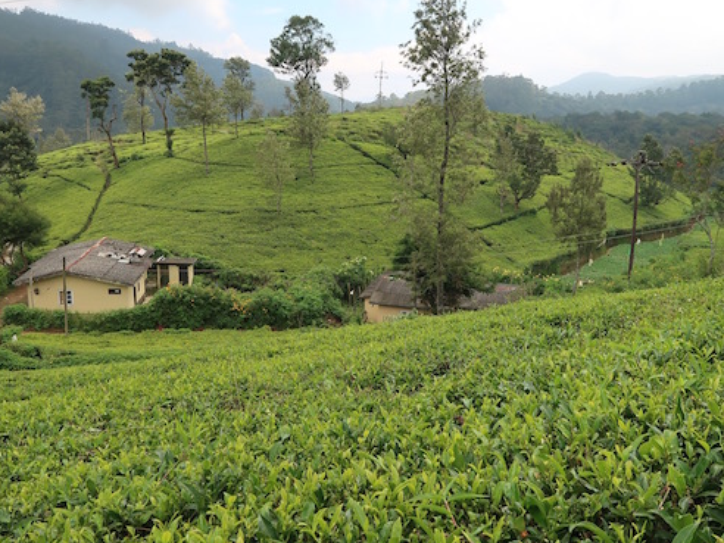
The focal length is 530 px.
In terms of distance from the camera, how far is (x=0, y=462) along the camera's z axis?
558 cm

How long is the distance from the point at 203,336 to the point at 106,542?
24914 mm

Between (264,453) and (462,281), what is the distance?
23659 mm

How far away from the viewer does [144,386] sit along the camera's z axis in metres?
8.20

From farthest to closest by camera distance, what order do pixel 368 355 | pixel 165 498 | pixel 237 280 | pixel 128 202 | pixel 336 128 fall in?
pixel 336 128
pixel 128 202
pixel 237 280
pixel 368 355
pixel 165 498

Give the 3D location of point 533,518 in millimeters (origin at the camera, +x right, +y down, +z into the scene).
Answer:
(827, 1193, 2586)

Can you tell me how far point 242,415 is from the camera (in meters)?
5.51

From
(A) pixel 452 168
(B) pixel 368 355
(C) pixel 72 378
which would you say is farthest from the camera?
(A) pixel 452 168

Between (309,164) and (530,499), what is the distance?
54976 millimetres

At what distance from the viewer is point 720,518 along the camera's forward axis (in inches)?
92.6

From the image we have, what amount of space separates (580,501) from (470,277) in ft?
82.0

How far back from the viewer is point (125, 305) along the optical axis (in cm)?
3008

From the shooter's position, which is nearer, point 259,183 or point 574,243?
point 574,243

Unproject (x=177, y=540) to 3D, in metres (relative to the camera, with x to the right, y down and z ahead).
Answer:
(-1.03, 1.49, 2.94)

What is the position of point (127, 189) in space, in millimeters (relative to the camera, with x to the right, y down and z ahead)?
(-23156, -8134, 52195)

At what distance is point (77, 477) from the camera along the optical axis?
419 cm

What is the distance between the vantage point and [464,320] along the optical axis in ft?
36.2

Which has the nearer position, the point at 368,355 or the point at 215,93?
the point at 368,355

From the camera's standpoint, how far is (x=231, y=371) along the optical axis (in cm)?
843

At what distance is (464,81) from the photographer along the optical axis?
22.1 m

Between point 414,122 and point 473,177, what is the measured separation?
12.1ft

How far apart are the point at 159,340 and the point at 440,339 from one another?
21.4 m

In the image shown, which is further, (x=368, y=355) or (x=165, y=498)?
(x=368, y=355)
